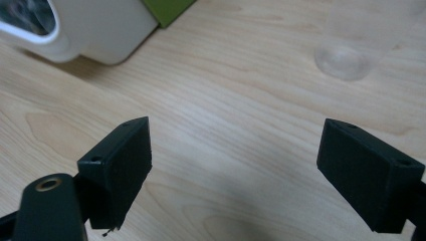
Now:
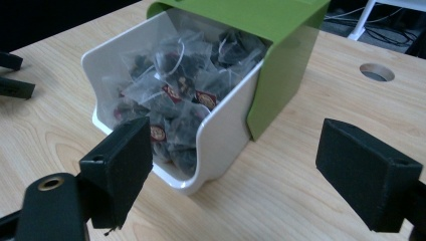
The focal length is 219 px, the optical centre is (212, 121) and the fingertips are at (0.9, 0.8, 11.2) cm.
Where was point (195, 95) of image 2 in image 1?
out of view
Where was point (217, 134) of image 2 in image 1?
out of view
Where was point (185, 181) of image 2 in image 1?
[46, 35]
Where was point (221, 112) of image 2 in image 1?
out of view
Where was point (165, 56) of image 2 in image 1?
out of view
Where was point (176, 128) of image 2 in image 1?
out of view
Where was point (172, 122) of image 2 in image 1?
out of view
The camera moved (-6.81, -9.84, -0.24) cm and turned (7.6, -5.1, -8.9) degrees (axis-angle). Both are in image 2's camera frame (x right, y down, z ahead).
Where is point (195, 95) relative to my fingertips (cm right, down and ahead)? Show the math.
In image 1: out of view, so can't triangulate
Estimated depth ≈ 18.1 cm
Right of the camera = (x - centre x) · depth / focal length = (195 - 212) · 18.1 / 219 = -1.4 cm
Down from the camera = (y - centre y) · depth / focal length = (95 - 121) · 18.1 / 219 = -2.1 cm
Offset = (right, down, depth) - fingertips = (-1.4, -2.1, 18.1) - (0.9, 0.8, 11.2) = (-2.3, -2.9, 6.9) cm
Between the fingers? no
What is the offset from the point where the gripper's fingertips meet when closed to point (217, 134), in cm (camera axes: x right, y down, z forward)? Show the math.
In image 1: out of view, so can't triangulate
Estimated depth ≈ 15.9 cm
Right of the camera = (x - centre x) · depth / focal length = (217 - 212) · 15.9 / 219 = 0.4 cm
Down from the camera = (y - centre y) · depth / focal length = (134 - 121) · 15.9 / 219 = 0.9 cm
Offset = (right, down, depth) - fingertips = (0.4, 0.9, 15.9) - (0.9, 0.8, 11.2) = (-0.5, 0.1, 4.7) cm
Between the fingers? no
